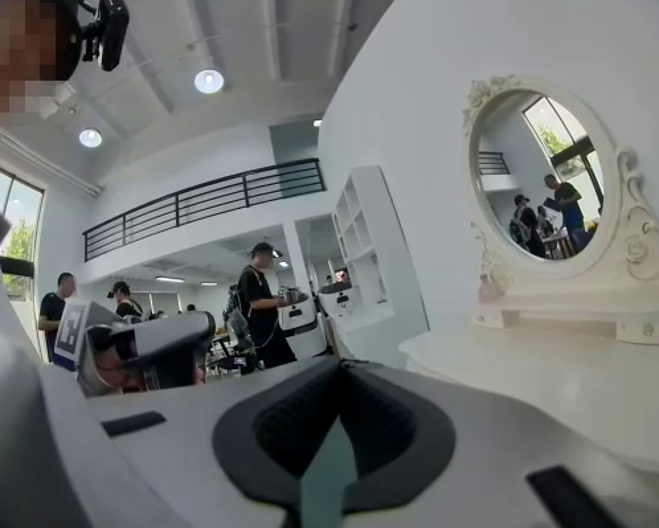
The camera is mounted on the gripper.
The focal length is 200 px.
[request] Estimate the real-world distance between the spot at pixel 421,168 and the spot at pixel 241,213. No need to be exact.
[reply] The spot at pixel 421,168 and the spot at pixel 241,213 are 11 ft apart.
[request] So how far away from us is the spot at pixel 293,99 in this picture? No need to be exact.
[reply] As far as I can tell, the spot at pixel 293,99 is 13 ft from the camera.
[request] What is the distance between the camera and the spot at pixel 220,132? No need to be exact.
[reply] The picture puts the spot at pixel 220,132 at a depth of 13 ft.
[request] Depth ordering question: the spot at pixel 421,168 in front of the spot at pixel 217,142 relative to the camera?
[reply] Yes.
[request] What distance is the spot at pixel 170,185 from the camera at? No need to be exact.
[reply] As far as I can tell, the spot at pixel 170,185 is 12 ft from the camera.
